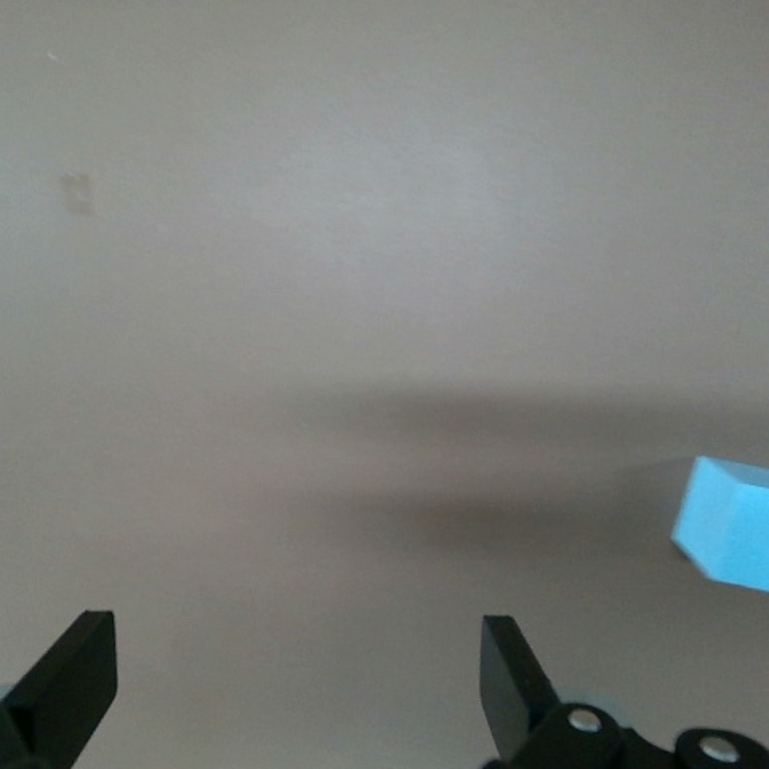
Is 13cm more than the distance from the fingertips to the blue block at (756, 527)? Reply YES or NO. NO
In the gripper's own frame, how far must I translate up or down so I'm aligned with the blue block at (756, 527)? 3.2cm down
